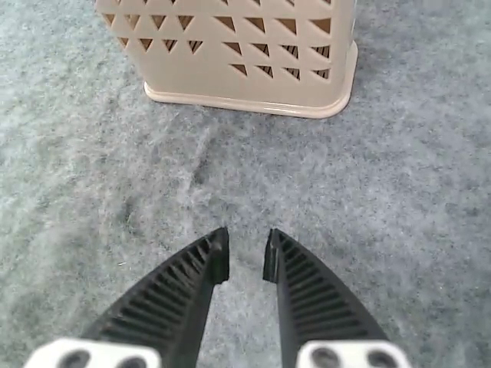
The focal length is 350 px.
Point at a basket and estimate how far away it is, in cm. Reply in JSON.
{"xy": [230, 54], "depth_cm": 19.0}
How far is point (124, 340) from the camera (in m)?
0.080
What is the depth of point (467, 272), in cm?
15.9
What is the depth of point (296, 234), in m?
0.180
